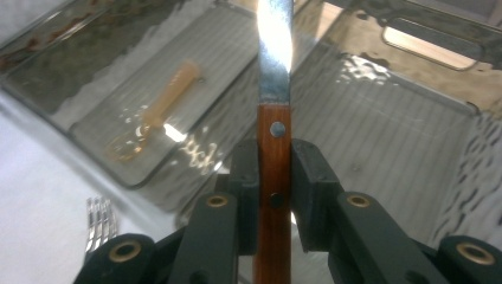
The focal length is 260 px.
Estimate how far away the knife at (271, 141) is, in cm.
8.4
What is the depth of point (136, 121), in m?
0.264
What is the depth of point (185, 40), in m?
0.317
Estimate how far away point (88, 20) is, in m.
0.251
